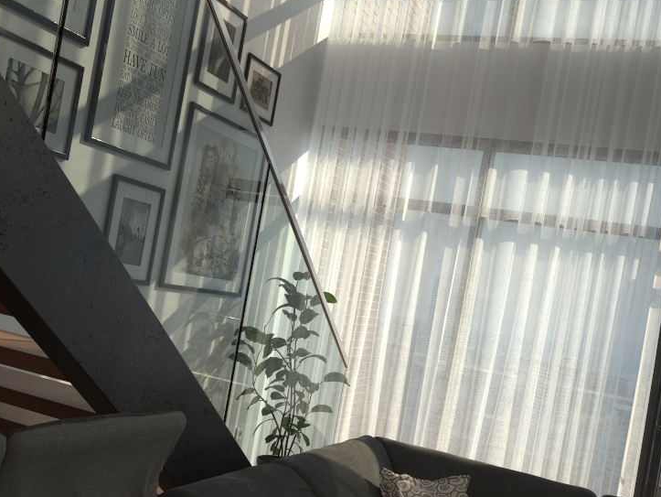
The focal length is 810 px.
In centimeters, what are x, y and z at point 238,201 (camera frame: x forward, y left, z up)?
(260, 30, 15)

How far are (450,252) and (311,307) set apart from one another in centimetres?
197

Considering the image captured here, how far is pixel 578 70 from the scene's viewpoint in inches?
191

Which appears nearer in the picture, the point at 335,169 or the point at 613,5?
the point at 613,5

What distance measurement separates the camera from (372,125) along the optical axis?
17.4 ft

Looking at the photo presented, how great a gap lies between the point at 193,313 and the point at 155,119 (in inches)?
24.2

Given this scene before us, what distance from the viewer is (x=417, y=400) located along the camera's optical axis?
5101 mm

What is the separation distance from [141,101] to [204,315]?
2.38 feet

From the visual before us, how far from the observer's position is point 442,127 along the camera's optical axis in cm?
526

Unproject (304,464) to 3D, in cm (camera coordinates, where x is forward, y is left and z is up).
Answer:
(279, 9, -75)

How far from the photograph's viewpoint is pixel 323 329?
3.37 metres

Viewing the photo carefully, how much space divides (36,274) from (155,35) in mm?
726

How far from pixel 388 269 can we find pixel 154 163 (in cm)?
324

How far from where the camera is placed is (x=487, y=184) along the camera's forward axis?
202 inches

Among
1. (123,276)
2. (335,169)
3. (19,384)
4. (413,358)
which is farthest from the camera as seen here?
(335,169)

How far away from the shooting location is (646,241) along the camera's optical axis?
460 centimetres

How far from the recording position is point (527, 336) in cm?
478

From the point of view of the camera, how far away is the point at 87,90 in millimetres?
1900

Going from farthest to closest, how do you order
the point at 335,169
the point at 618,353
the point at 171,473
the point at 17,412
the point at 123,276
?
the point at 335,169 → the point at 618,353 → the point at 17,412 → the point at 171,473 → the point at 123,276

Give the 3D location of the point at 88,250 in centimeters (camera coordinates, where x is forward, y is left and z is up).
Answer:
(191, 58, 0)

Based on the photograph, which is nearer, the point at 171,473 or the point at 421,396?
the point at 171,473

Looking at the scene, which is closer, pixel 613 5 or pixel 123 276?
pixel 123 276

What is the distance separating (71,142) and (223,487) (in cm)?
106
